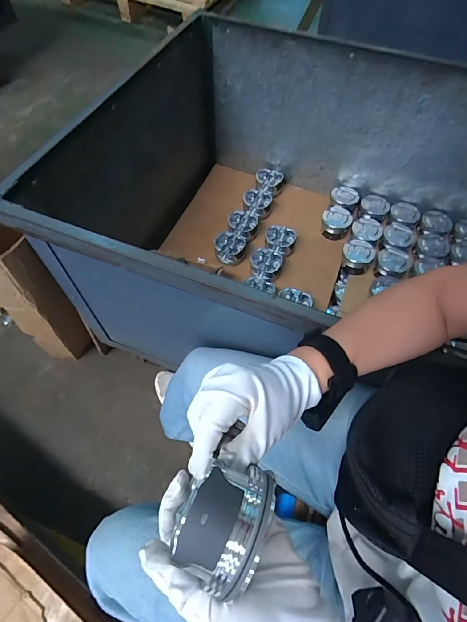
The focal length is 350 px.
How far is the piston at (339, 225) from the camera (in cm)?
100.4
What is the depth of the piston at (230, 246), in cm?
95.8
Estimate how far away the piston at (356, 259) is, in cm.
94.8
